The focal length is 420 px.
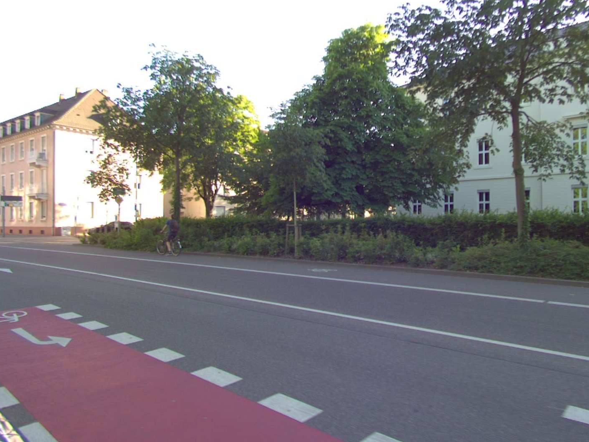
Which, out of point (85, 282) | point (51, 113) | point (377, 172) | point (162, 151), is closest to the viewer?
point (85, 282)

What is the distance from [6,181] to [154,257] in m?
44.5

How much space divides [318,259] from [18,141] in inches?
1946

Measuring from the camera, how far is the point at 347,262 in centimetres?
1472

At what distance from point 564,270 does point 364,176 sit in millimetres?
15474

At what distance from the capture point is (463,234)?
1749 centimetres

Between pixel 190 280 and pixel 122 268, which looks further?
pixel 122 268

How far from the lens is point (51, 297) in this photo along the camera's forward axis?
863cm

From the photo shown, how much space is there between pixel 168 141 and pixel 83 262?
30.9 feet

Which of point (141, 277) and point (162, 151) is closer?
point (141, 277)

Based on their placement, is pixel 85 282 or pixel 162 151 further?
pixel 162 151

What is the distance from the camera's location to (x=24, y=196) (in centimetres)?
4939

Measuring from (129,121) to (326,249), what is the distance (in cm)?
1156

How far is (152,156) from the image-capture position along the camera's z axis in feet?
67.2

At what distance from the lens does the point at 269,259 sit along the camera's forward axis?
16.7 meters

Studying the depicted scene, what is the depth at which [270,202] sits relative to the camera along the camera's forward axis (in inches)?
1033

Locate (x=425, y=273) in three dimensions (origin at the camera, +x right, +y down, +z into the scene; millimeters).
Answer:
(3919, 1519, 12137)

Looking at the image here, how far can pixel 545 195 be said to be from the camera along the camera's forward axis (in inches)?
1139

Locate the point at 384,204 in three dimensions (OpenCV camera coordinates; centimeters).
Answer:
(636, -111, 2858)

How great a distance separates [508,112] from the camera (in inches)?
459

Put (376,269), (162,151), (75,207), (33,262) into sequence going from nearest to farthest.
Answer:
(376,269), (33,262), (162,151), (75,207)

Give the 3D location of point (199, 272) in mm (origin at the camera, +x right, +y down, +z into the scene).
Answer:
(-2712, 1457, 12363)

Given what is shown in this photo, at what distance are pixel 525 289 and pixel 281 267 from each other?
7646 mm
